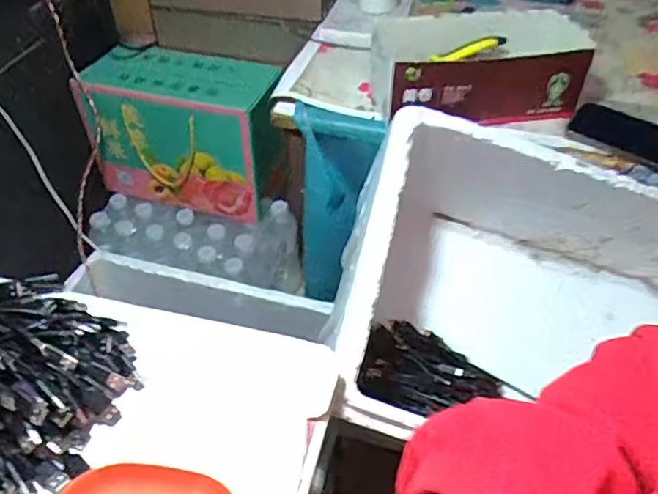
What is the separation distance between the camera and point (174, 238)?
1.036 metres

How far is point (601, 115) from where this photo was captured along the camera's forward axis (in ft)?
2.345

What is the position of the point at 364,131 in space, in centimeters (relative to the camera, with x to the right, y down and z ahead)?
(4.6, -15.0, 74.4)

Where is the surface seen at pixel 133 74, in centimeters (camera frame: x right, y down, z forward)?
(-33.2, -29.3, 97.5)

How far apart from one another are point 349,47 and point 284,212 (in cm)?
36.3

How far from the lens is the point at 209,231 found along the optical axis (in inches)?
42.31

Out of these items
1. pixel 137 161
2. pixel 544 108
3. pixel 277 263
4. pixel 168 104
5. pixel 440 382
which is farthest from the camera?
pixel 277 263

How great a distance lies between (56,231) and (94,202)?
0.197 metres

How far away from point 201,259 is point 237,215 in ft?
0.339

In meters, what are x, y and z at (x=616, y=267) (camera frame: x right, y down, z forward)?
(0.397, 0.028, 0.792)

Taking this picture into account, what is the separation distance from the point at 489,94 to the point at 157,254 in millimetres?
648

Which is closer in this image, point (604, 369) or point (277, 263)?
point (604, 369)

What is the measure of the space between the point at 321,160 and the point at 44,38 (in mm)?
490

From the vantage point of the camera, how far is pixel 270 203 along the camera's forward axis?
3.620 ft

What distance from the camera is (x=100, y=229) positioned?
3.553 feet

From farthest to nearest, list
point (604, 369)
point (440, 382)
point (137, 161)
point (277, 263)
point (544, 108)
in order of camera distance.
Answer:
point (277, 263) → point (137, 161) → point (544, 108) → point (440, 382) → point (604, 369)

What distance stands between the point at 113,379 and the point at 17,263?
0.487 metres

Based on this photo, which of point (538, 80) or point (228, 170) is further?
point (228, 170)

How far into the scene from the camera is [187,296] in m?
0.960

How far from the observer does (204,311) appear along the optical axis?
95.1cm

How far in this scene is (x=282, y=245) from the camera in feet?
3.741

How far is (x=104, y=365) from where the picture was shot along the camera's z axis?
1.568 feet

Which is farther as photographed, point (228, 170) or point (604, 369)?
point (228, 170)
